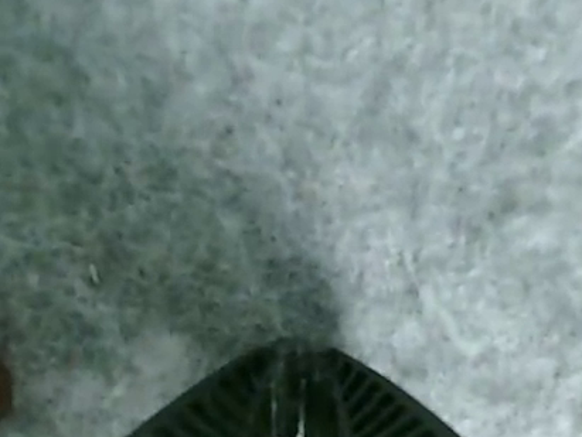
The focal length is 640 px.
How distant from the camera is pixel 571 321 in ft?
0.488

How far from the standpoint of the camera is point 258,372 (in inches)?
4.30

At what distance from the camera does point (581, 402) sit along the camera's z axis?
152 millimetres

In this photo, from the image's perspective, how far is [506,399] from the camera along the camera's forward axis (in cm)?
15.4

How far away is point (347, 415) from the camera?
0.339 feet

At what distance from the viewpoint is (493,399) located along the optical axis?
15.5 cm

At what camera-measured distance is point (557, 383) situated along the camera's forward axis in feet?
0.499

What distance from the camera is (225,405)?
0.102m

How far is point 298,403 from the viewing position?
4.39 inches
